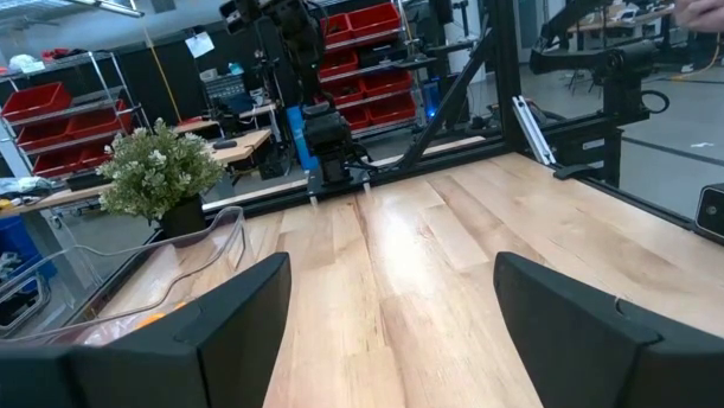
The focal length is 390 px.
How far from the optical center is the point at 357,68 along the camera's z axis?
357.2 centimetres

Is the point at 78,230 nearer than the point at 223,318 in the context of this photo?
No

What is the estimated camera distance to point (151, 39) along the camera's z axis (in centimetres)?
371.0

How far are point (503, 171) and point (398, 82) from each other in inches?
120.55

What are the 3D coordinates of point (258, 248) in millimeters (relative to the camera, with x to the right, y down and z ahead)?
(-166, 72, 619)

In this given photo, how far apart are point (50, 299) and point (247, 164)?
166.0cm

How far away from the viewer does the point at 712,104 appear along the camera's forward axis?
3063mm

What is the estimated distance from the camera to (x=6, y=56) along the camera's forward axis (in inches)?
143.79

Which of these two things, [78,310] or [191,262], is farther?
[191,262]

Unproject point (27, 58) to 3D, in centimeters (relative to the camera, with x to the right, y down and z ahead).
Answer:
(-301.5, -130.9, 342.5)

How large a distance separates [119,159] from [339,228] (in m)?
0.372

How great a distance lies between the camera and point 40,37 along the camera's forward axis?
365.9cm

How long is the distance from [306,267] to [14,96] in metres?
4.278

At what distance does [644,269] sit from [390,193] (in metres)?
0.420

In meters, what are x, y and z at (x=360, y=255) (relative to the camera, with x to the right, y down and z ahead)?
(-0.002, 0.070, 0.522)

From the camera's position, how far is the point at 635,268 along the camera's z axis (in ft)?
1.216

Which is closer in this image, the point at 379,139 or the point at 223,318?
the point at 223,318

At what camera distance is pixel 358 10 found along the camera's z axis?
11.895 ft

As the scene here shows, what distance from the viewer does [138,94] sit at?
380.1 cm

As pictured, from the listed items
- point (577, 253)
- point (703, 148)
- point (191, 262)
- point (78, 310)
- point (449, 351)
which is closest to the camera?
point (449, 351)

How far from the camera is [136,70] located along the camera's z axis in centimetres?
375.1

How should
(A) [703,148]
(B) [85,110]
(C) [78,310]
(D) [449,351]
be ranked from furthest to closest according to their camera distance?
1. (B) [85,110]
2. (A) [703,148]
3. (C) [78,310]
4. (D) [449,351]

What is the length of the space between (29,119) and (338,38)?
9.472 ft
